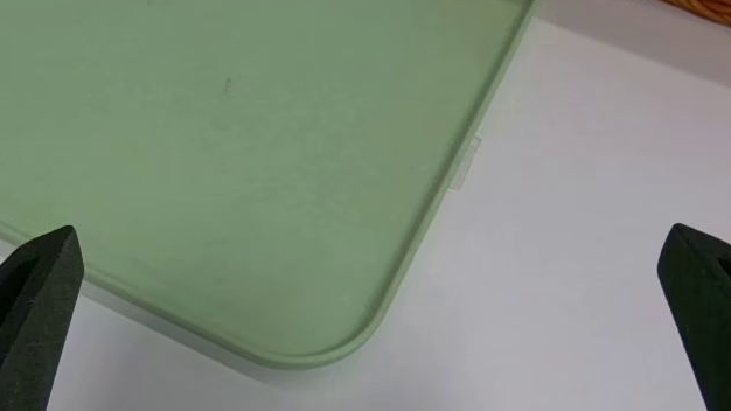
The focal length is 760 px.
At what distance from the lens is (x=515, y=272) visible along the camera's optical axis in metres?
0.30

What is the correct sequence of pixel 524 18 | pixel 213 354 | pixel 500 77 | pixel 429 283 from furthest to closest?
pixel 524 18, pixel 500 77, pixel 429 283, pixel 213 354

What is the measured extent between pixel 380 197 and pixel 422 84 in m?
0.07

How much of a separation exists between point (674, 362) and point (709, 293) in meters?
0.20

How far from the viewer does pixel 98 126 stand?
0.32 m

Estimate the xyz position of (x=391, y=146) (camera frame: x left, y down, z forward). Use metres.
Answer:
(-0.010, -0.025, 0.331)

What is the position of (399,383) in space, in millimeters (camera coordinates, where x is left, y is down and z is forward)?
(-12, 65, 273)

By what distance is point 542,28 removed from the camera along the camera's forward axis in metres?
0.38

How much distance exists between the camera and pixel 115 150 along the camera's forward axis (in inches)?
12.40

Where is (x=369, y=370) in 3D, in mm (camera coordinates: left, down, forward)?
(-1, 61, 274)

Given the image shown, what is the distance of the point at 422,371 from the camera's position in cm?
27.6

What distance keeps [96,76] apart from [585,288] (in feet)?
0.75

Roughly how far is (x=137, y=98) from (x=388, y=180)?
116 millimetres

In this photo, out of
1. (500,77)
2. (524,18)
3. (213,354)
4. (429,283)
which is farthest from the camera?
(524,18)

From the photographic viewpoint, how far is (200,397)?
0.858 feet

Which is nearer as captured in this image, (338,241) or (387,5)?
(338,241)

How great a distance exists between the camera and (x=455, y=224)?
31.4 centimetres

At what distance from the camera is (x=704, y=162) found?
0.35m

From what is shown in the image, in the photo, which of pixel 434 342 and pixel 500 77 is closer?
pixel 434 342

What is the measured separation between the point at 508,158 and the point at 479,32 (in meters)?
0.07

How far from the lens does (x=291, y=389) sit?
0.27 m

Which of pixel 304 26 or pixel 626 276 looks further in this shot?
pixel 304 26

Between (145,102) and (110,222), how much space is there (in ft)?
0.21
